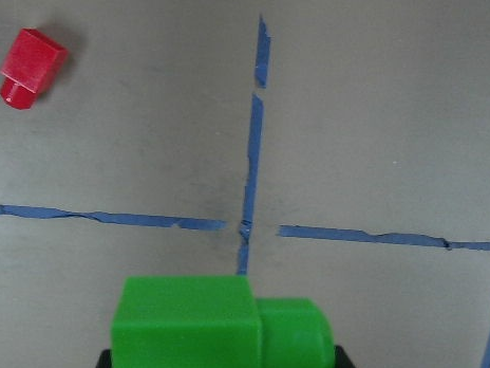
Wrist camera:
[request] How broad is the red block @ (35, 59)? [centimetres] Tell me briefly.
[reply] For the red block @ (35, 59), the width is 3.7 cm.
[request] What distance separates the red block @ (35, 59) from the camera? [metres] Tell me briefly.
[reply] Measured from the camera, the red block @ (35, 59) is 0.358 m away.
